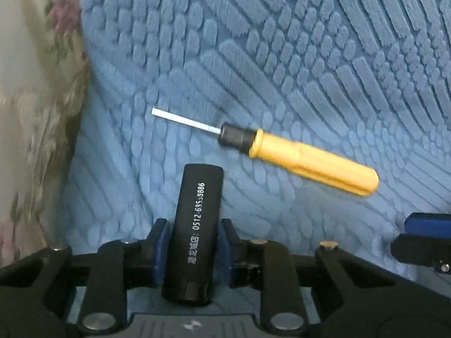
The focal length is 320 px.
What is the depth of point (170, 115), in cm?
21.4
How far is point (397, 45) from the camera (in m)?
0.183
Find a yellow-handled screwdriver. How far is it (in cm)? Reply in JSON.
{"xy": [316, 164], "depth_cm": 18.9}
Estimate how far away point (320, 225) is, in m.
0.190
